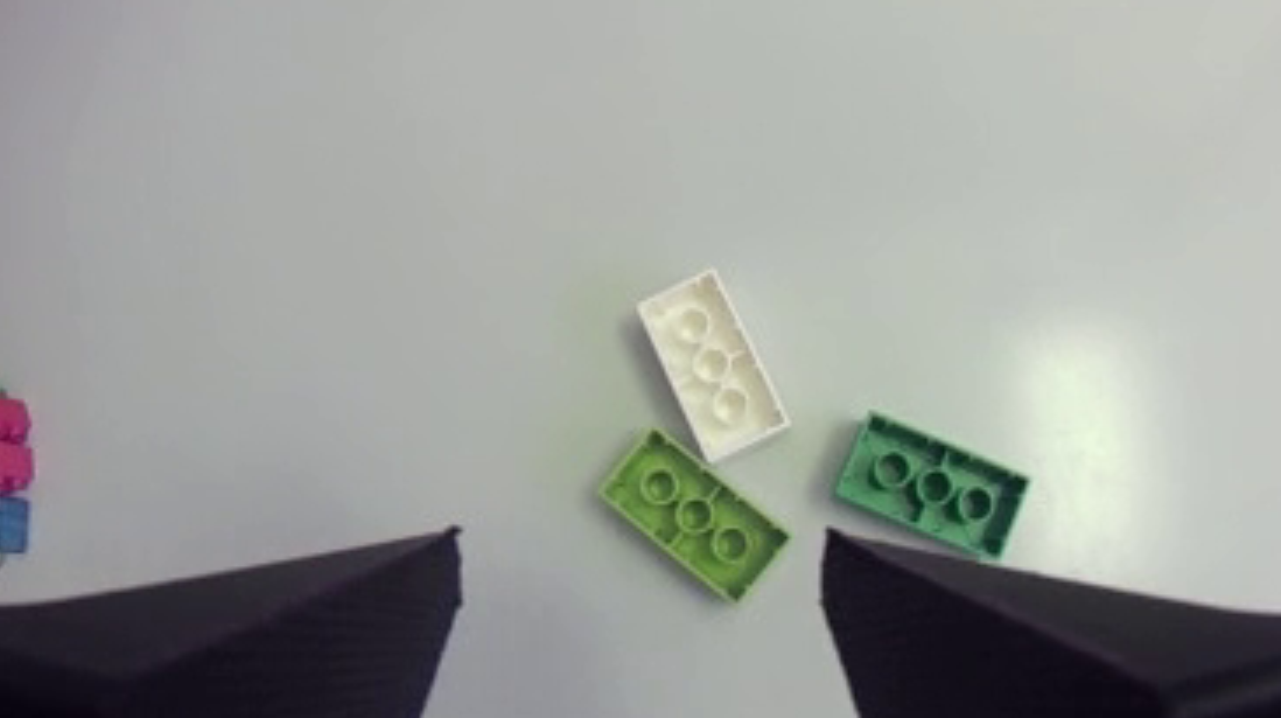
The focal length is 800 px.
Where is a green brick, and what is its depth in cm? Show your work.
Location: (701, 523)
Edges: (625, 461), (761, 570)
Size in pixels = √((761 - 625)² + (570 - 461)²) = 174 px
Real size ≈ 6.2 cm
Distance = focal length · real size / size in pixels = 800 · 6.2 / 174 = 28.5 cm
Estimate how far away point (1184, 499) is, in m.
0.255
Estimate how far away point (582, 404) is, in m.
0.306
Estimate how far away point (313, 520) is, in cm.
31.5
